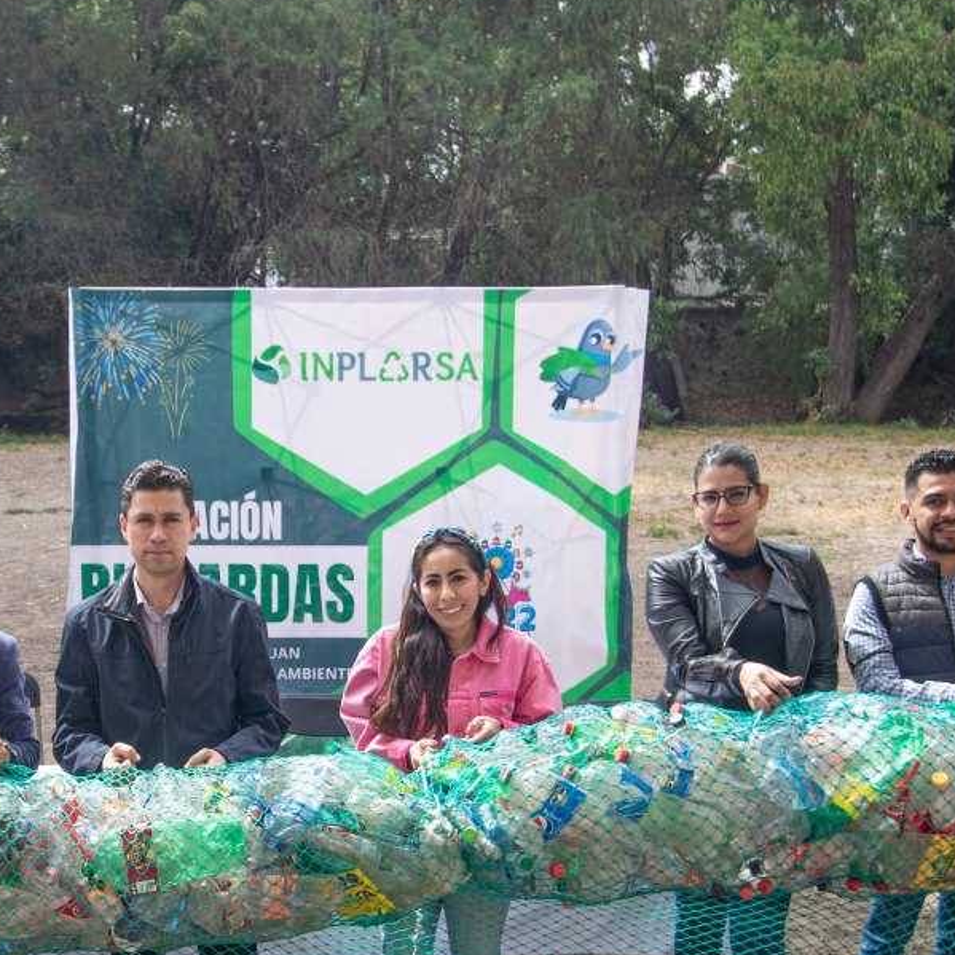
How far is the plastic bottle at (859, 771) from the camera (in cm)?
306.4
